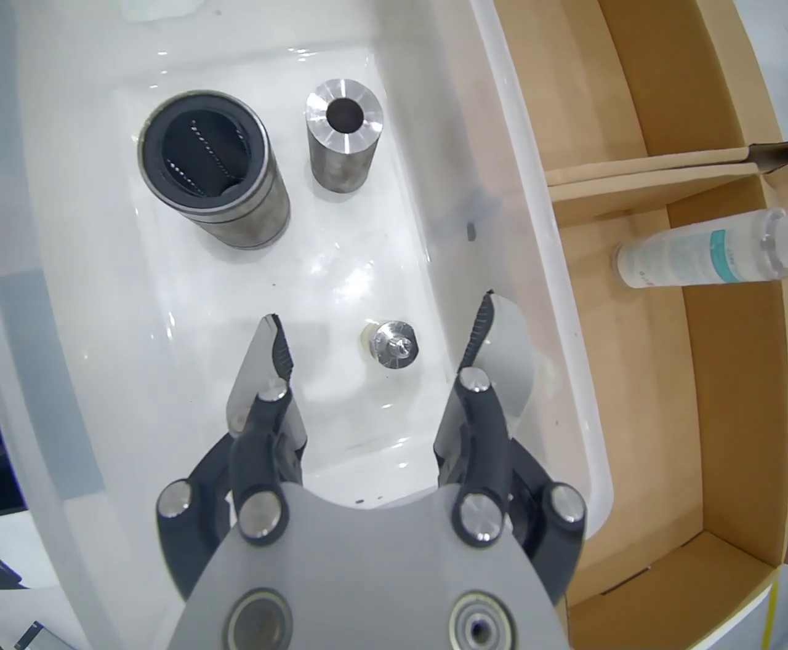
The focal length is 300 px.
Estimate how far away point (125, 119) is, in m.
0.171
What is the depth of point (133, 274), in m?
0.174
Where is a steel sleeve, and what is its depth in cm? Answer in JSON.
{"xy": [344, 144], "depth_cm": 14.3}
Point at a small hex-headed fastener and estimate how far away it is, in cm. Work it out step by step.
Pixel: (394, 352)
Opposite edges: (386, 321), (393, 368)
Apparent size = sqrt((393 - 386)^2 + (368 - 321)^2) = 48 px
Real size ≈ 2.4 cm
Distance = focal length * real size / apparent size = 300 * 2.4 / 48 = 15.0 cm
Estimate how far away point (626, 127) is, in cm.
22.4
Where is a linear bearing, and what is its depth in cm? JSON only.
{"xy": [212, 179], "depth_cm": 15.8}
